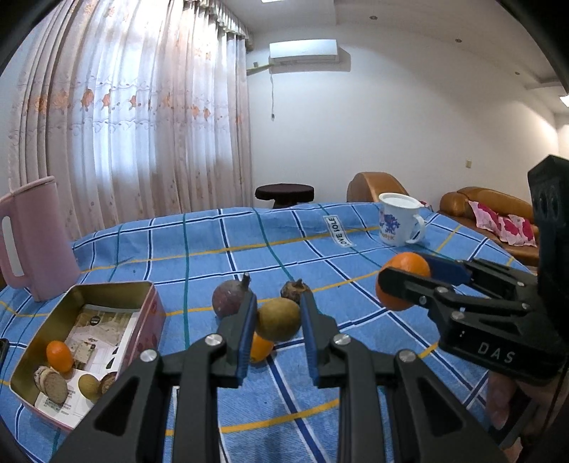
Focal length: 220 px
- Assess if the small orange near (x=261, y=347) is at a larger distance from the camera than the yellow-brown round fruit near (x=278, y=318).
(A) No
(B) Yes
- B
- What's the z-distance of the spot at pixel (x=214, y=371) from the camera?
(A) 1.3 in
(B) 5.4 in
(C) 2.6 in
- C
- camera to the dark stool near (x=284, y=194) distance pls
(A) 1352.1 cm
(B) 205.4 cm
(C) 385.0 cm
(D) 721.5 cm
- B
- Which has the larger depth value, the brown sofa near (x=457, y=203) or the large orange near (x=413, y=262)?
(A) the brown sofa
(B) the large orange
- A
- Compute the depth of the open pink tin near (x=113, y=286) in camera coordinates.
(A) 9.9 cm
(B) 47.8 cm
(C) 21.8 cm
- C
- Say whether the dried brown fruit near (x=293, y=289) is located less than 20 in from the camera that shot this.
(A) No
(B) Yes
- B
